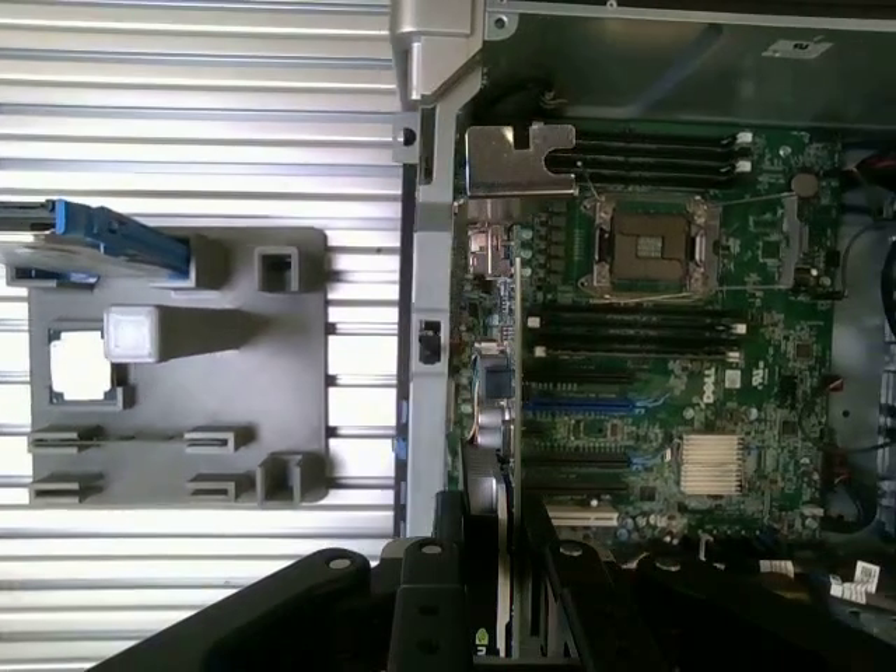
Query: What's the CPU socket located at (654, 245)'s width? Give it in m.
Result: 0.084 m
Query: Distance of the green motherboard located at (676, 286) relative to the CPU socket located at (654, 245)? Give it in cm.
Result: 3.4 cm
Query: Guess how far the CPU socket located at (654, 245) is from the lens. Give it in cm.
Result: 39.6 cm
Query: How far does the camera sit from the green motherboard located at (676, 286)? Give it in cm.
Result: 39.7 cm
